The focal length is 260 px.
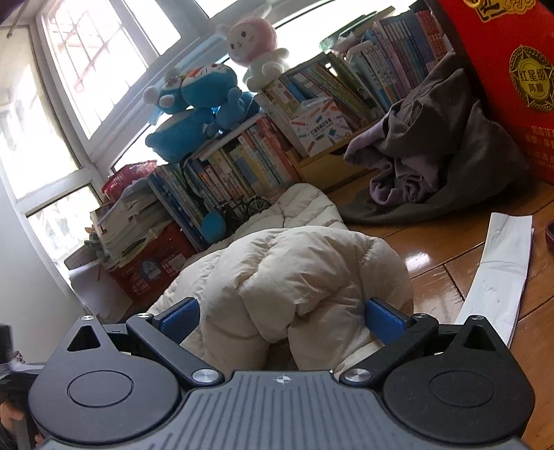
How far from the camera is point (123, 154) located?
0.835 meters

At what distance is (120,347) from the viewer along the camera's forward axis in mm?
72

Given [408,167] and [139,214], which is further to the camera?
[139,214]

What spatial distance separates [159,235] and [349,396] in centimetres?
72.6

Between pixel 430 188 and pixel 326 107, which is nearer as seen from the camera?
pixel 430 188

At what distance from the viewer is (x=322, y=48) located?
0.526 metres

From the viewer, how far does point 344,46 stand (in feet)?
1.561

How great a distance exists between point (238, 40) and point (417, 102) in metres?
0.546

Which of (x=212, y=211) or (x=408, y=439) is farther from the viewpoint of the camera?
(x=212, y=211)

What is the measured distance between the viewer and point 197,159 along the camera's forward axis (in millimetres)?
630

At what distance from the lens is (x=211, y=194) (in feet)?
2.172

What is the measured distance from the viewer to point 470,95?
209 mm

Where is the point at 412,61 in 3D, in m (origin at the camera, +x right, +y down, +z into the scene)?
(0.302, -0.422, 0.446)

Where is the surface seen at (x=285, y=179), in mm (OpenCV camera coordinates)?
(6, -151, 622)

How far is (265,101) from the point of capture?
57.9 cm

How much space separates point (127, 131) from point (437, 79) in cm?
95.9

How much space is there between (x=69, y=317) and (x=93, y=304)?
104 millimetres
